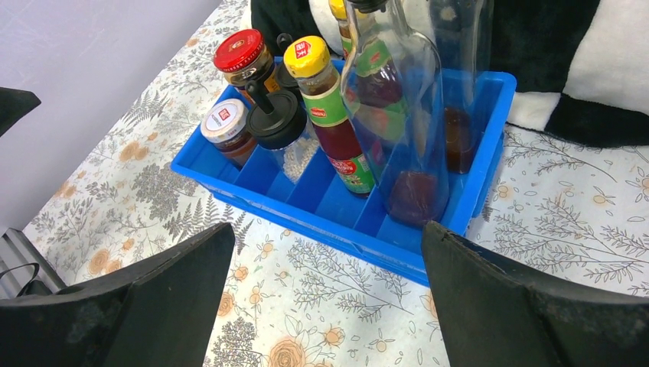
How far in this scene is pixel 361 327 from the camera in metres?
0.318

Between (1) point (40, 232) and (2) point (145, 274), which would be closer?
(2) point (145, 274)

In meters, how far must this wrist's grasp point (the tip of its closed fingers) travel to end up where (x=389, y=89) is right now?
0.092

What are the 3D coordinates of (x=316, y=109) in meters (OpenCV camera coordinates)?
(-0.009, -0.063, 0.267)

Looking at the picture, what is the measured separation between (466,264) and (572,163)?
30.2 centimetres

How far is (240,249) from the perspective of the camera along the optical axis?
41.5 cm

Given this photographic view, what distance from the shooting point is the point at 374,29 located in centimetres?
17.2

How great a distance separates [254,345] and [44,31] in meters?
0.675

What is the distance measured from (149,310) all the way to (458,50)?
0.233m

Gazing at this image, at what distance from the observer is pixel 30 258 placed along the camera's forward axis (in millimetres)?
556

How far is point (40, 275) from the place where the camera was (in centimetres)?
51.7

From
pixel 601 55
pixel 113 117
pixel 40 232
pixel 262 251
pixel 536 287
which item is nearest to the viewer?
pixel 536 287

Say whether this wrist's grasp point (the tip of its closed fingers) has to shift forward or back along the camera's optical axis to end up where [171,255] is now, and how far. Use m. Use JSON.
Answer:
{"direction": "back", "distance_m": 0.049}

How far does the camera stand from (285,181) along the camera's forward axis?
1.430ft

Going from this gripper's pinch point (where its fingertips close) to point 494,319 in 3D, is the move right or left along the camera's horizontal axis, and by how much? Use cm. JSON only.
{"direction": "right", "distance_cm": 4.3}

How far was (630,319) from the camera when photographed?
1.80 inches

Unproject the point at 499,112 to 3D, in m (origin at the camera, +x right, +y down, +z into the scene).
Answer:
(0.148, -0.065, 0.283)

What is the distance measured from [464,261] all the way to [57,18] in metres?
0.810

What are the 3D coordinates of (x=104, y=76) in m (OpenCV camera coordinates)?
(-0.467, -0.231, 0.685)

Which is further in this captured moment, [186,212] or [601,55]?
[186,212]

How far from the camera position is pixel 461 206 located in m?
0.254

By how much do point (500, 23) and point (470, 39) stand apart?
0.128 m

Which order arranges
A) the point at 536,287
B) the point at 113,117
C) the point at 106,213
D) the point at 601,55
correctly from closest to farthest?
the point at 536,287 < the point at 601,55 < the point at 106,213 < the point at 113,117

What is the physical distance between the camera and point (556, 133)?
1.091 feet

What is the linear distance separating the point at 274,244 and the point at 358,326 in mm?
141

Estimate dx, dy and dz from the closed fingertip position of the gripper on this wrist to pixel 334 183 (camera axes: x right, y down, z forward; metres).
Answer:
(0.010, -0.023, 0.256)

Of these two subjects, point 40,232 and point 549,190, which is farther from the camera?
point 40,232
